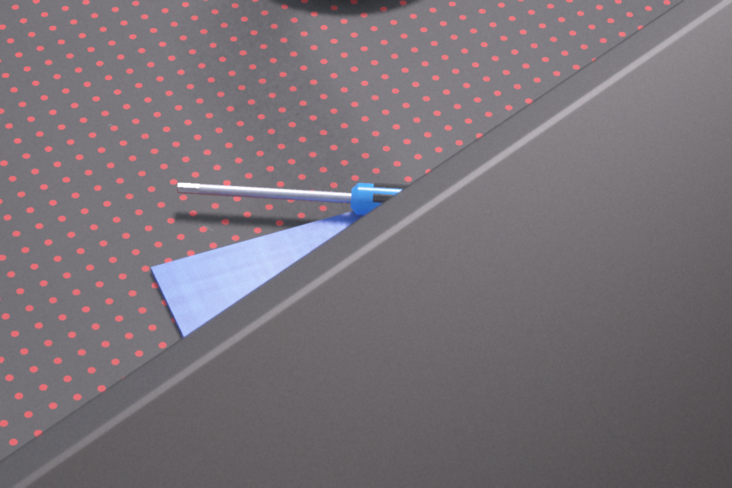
depth at the surface at column 627, row 276	58.4 cm
which nearer the surface at column 91, row 244 or the surface at column 647, row 94	the surface at column 647, row 94
sensor-to-surface at column 300, row 192 distance	106.4 cm
measured depth of the surface at column 133, row 238	105.8 cm
sensor-to-surface at column 437, row 479 distance	57.0 cm
